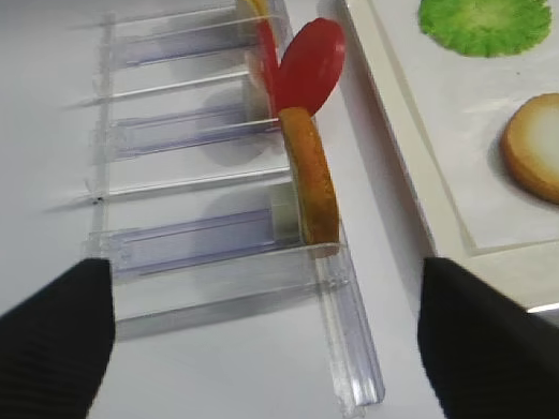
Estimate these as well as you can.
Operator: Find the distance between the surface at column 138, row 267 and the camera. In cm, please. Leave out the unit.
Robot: 38.0
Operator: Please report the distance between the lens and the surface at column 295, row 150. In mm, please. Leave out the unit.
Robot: 306
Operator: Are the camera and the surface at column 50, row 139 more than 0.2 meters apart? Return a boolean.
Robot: True
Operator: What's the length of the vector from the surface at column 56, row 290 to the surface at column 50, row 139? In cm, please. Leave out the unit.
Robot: 39.0
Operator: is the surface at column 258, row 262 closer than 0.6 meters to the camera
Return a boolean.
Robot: True
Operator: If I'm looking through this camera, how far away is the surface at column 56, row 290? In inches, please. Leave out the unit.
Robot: 3.9
